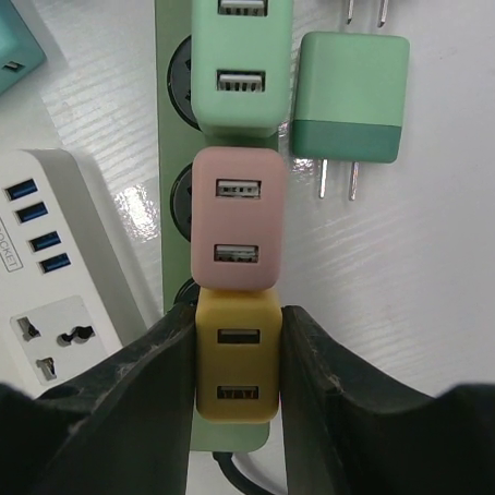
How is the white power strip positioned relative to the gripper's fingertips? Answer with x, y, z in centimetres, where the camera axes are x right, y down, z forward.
[-8.7, -3.4, 2.1]
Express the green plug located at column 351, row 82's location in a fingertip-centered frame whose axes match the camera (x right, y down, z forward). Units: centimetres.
[4.1, -8.3, 0.6]
